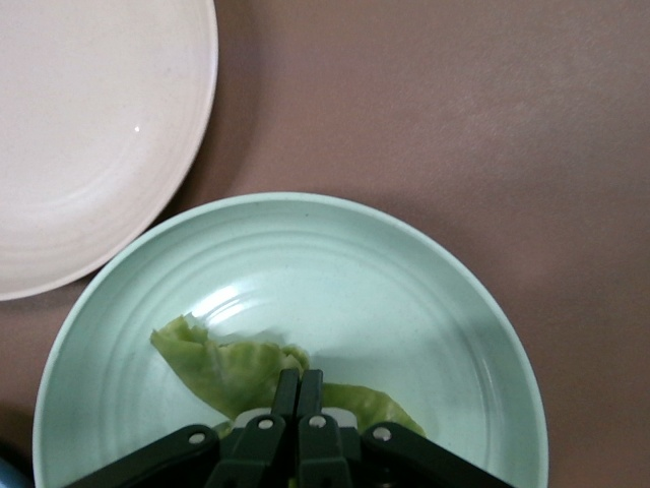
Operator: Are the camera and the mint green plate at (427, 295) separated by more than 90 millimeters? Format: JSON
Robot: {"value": true}
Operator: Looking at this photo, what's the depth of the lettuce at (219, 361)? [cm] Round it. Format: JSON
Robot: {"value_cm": 16}
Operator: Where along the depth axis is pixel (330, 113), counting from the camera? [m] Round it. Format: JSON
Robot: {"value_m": 0.17}
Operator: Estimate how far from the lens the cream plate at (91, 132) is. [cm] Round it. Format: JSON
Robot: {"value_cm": 17}
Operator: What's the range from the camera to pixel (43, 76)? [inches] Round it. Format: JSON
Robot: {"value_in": 7}
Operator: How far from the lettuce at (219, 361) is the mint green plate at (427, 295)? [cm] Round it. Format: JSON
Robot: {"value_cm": 9}
